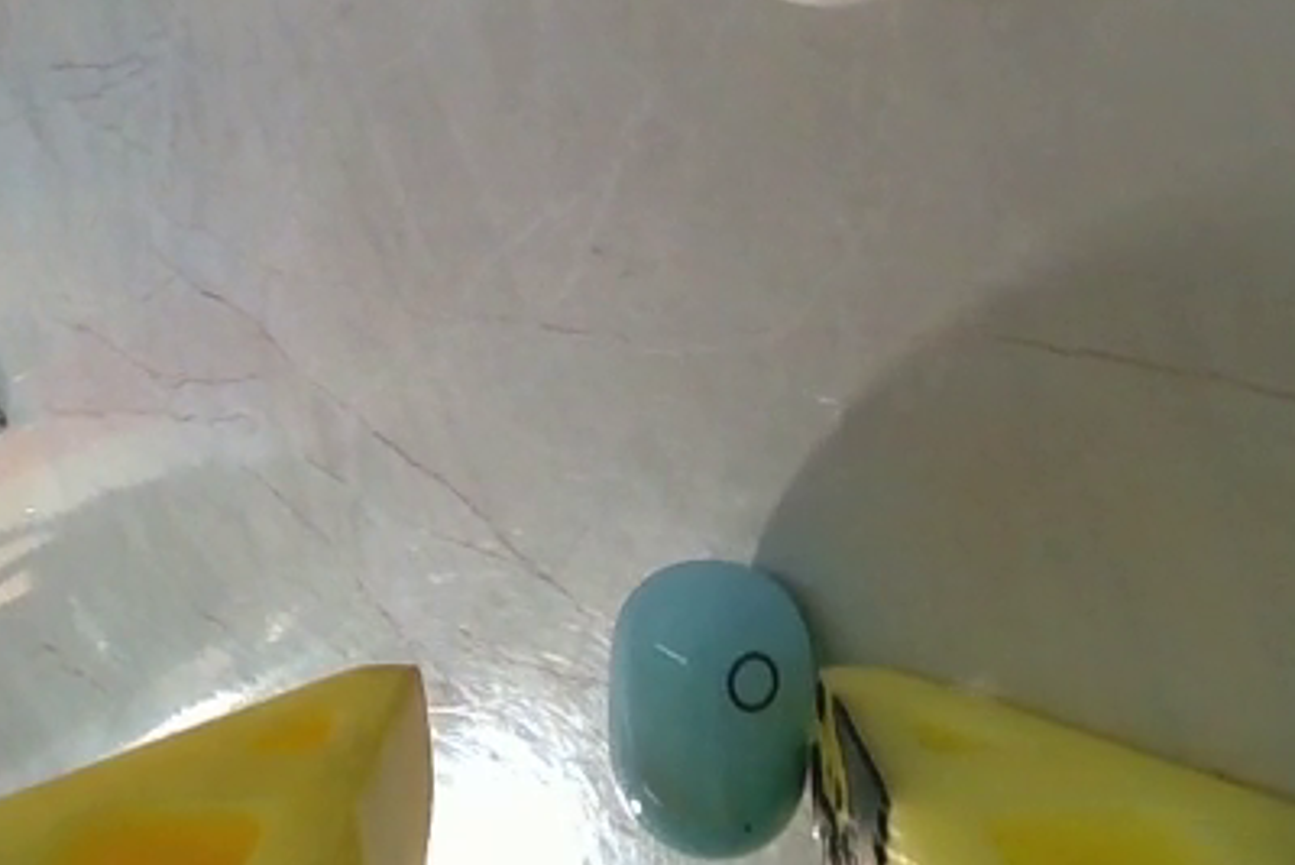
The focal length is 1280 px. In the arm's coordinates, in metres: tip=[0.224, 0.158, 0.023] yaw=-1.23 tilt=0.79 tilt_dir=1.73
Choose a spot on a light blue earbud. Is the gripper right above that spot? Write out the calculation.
Light blue earbud: at (713, 678)
Spot straight below the gripper: (662, 704)
Gap right in the picture ≈ 0.002 m
Gap up in the picture ≈ 0.002 m
Picture right, in the arm's axes = (cos(yaw), sin(yaw)) = (cos(-1.23), sin(-1.23)) = (0.334, -0.942)
Picture up, in the arm's axes = (-sin(yaw), cos(yaw)) = (0.942, 0.334)
Move = gap right × picture right + gap up × picture up = 0.002 × (0.334, -0.942) + 0.002 × (0.942, 0.334) = (0.003, -0.001) m
Goal = tip + move = (0.224, 0.158) + (0.003, -0.001) = (0.227, 0.157) m
Distance to move = √(0.003² + (-0.001)²) = 0.003 m
Lined up (within 0.02 m)? 0.003 < 0.02, so yes
